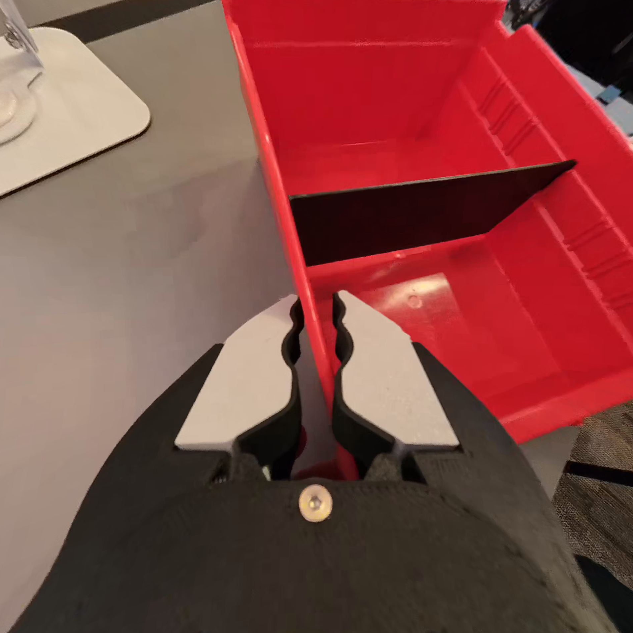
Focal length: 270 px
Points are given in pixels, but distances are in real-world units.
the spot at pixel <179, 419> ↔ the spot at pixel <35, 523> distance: 6.5 inches
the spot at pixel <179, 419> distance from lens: 2.7 inches
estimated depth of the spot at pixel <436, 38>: 8.0 inches
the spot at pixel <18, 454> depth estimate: 6.1 inches
